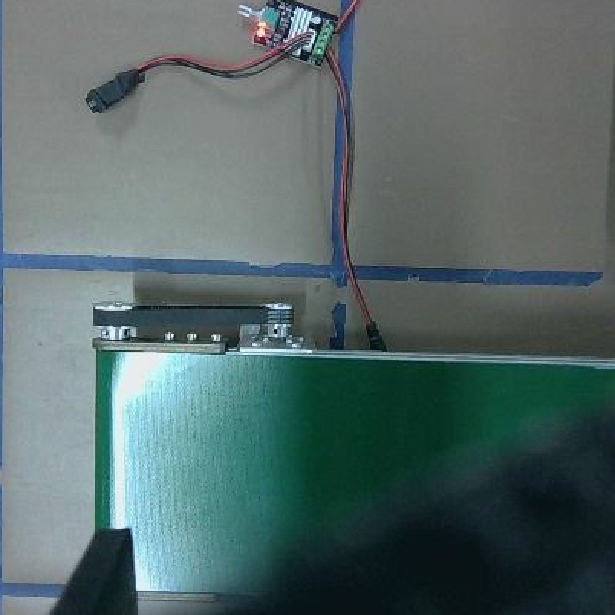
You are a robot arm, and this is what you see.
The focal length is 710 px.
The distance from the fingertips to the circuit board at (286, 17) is 39.7 centimetres.
